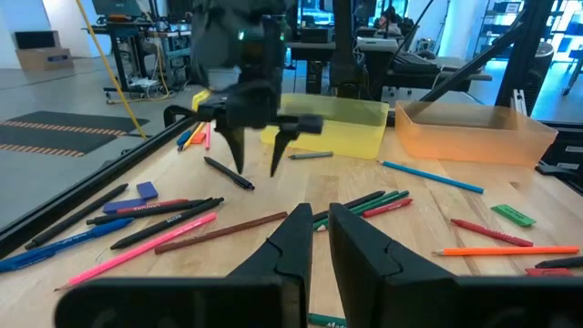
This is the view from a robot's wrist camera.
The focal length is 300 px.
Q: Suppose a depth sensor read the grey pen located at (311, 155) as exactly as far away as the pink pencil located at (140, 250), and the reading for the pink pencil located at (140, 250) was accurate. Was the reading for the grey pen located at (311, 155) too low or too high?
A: Too low
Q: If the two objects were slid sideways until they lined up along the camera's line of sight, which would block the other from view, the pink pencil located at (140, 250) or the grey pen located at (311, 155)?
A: The pink pencil
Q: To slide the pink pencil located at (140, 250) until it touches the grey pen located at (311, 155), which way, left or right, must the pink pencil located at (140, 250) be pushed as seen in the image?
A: Right
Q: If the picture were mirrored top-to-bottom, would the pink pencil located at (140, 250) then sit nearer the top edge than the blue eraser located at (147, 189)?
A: Yes
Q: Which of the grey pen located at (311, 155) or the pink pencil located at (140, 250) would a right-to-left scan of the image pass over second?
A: The pink pencil
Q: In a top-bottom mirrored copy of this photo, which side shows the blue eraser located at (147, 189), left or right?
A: Left
